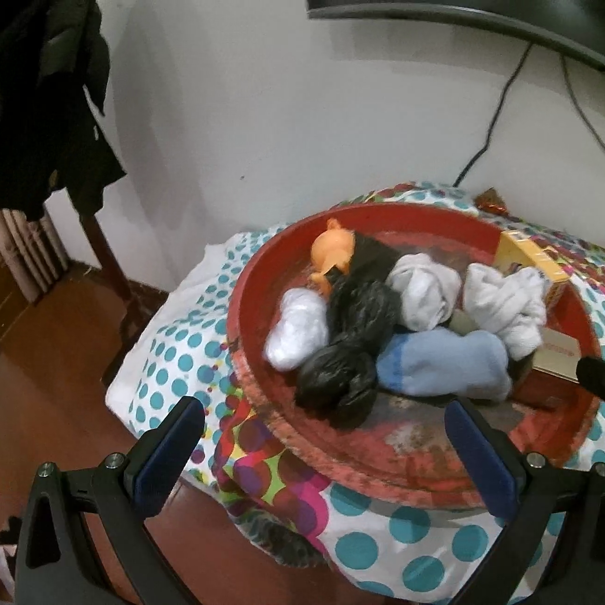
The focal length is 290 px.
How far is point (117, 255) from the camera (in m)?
1.119
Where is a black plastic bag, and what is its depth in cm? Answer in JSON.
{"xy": [349, 335], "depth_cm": 18.8}
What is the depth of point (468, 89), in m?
0.289
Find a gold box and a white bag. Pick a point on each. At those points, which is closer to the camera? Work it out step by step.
Gold box: at (558, 354), depth ≈ 14.8 cm
White bag: at (298, 331), depth ≈ 18.8 cm
Depths: 14.8 < 18.8
Answer: gold box
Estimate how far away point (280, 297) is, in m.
0.267
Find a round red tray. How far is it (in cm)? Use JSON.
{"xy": [400, 470], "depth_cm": 15.2}
